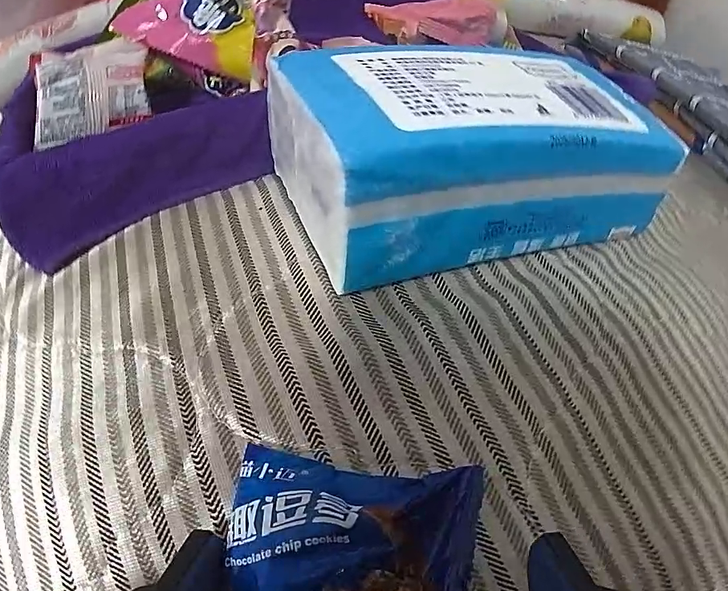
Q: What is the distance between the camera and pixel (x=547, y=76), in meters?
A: Approximately 0.186 m.
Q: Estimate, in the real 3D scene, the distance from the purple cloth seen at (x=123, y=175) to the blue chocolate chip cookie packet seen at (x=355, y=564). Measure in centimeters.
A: About 17.1 cm, straight-line.
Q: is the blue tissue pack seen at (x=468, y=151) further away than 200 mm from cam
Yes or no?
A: no
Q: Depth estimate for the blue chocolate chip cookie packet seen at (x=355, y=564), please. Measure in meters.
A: Roughly 0.098 m.
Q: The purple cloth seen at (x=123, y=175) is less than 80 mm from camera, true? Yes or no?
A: no
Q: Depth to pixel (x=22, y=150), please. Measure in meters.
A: Roughly 0.179 m.
